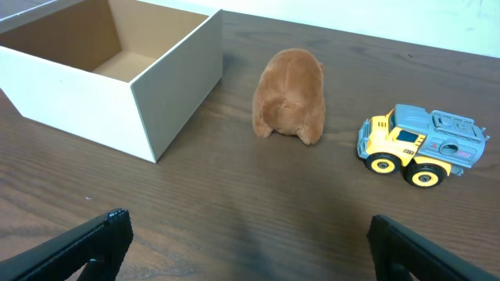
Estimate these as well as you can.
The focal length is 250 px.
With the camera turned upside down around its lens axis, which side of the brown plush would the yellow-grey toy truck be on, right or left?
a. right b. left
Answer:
b
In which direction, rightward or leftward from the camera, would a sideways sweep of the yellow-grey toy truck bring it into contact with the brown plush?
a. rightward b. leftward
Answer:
b
